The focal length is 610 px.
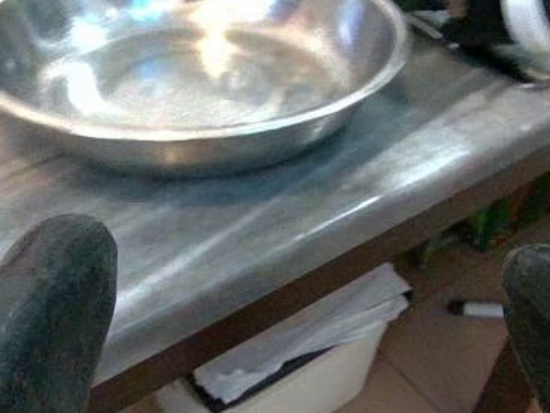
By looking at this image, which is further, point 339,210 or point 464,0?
point 464,0

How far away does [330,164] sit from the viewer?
21.3cm

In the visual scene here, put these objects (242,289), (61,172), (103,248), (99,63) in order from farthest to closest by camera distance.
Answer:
(99,63) > (61,172) > (242,289) > (103,248)

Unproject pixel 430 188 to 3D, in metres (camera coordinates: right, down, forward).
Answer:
(0.053, -0.006, 0.210)

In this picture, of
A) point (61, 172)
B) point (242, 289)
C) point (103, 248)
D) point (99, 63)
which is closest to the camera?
point (103, 248)

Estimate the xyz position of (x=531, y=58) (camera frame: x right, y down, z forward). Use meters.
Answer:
(0.112, -0.065, 0.268)

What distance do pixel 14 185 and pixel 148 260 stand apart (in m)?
0.058

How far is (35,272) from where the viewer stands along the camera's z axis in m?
0.076

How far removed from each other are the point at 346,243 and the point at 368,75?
0.240ft

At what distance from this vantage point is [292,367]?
0.720 metres

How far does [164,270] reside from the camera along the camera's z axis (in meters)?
0.173

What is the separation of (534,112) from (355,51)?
0.244ft

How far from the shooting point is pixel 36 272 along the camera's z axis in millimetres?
76

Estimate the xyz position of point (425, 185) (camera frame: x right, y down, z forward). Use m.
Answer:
(0.052, -0.007, 0.209)

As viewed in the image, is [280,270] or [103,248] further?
[280,270]

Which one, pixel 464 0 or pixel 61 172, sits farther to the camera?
pixel 464 0

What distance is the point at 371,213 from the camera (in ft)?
0.652

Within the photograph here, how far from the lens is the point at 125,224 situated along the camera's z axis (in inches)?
7.30

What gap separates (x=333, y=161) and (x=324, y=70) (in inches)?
2.16

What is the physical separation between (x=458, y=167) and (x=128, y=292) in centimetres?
12.3

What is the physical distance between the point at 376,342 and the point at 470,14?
2.099ft

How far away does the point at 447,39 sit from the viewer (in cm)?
27.3

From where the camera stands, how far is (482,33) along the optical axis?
0.856 feet
